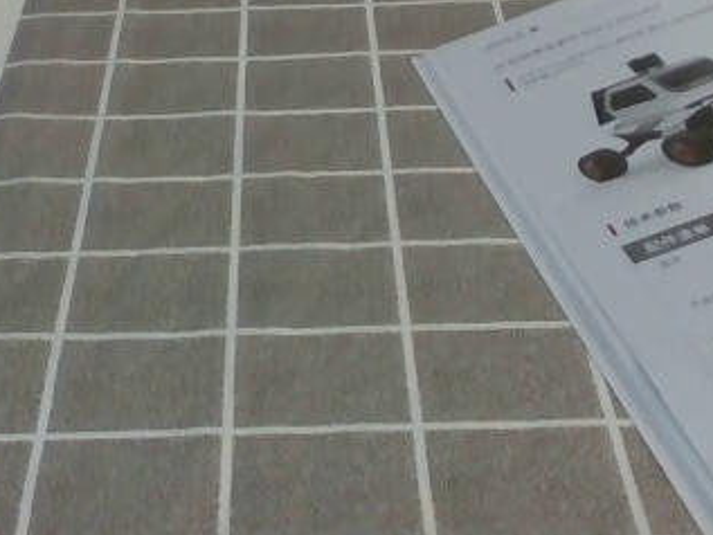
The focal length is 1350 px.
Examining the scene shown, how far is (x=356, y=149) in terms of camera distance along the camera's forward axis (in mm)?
450

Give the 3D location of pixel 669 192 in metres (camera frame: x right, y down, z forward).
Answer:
(0.093, -0.022, 0.417)

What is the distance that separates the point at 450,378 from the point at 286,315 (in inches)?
2.04

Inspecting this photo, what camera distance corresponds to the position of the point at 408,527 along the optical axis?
0.32m

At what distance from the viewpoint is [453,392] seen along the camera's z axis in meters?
0.35

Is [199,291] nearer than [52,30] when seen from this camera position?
Yes

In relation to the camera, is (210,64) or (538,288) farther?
(210,64)

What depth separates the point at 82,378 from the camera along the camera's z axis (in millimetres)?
361

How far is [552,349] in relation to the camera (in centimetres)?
36.7

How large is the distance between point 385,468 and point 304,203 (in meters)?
0.12

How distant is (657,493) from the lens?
1.065ft

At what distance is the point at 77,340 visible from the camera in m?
0.37

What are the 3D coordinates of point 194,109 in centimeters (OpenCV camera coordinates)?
(-5.6, -5.6, 47.4)

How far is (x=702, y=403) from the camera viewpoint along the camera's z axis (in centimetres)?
34.7

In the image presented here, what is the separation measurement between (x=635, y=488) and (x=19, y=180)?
0.735 ft

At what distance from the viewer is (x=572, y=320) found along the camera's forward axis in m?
0.38

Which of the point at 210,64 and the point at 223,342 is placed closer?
the point at 223,342

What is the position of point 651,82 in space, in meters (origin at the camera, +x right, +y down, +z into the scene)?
(0.097, -0.062, 0.467)

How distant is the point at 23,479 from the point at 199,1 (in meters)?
0.27

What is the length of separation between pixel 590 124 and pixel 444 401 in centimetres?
14.0

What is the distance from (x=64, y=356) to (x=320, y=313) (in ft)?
0.24
